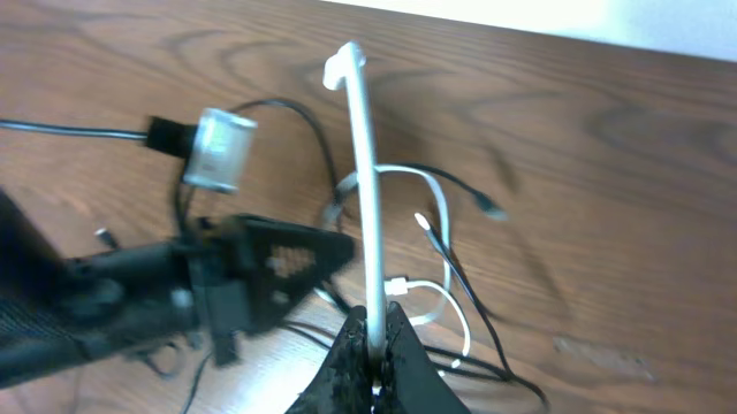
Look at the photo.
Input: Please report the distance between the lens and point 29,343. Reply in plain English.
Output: Approximately 0.164 metres.
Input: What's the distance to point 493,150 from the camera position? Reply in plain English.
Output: Its depth is about 0.390 metres.
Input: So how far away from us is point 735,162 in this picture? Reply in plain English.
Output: Around 0.341 metres.
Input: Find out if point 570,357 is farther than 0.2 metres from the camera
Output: yes
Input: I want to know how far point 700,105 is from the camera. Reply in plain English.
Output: Roughly 0.357 metres.
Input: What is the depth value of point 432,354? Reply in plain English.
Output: 0.362 metres, roughly.
